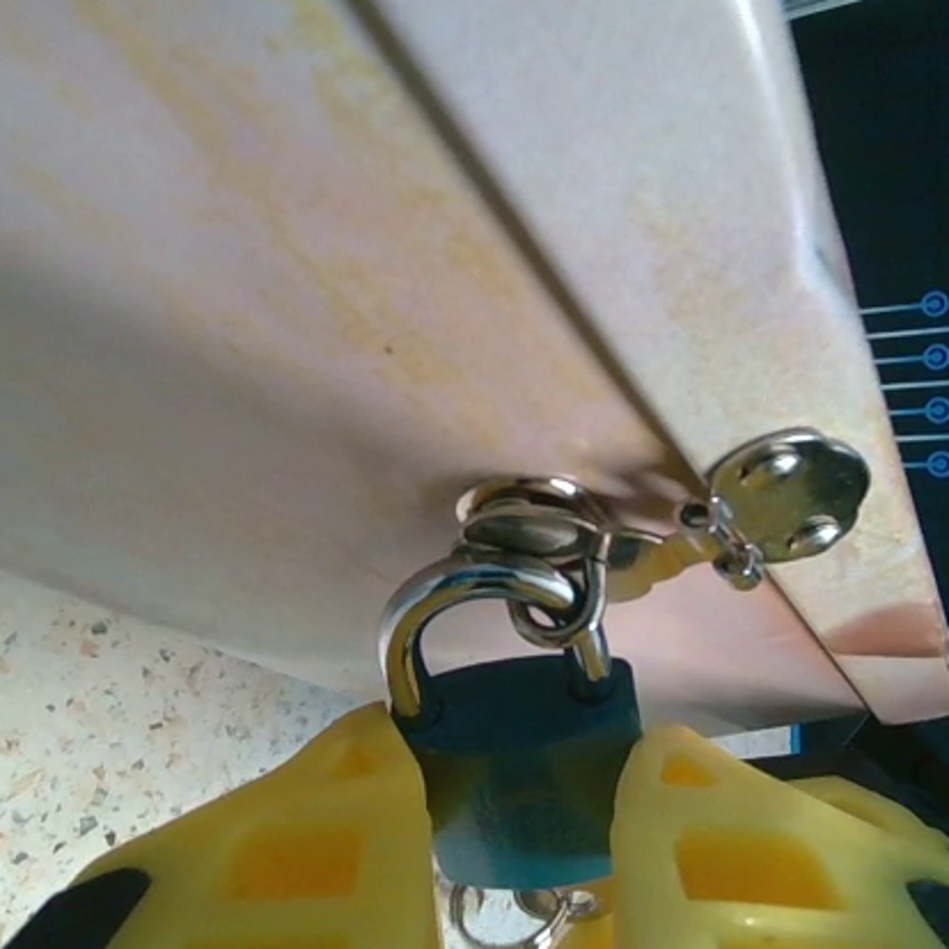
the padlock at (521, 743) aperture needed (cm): 2.2
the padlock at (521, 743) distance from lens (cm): 8.1
